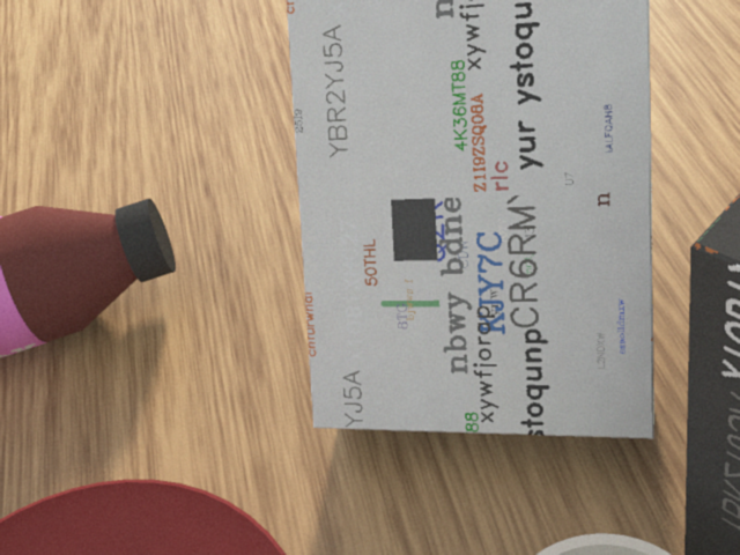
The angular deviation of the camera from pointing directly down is 45 deg.
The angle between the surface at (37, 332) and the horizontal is 76 deg.
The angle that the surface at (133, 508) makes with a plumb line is 44 deg.
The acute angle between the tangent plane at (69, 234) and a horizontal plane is 30 deg.
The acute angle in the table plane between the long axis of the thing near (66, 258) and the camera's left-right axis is 14 deg.
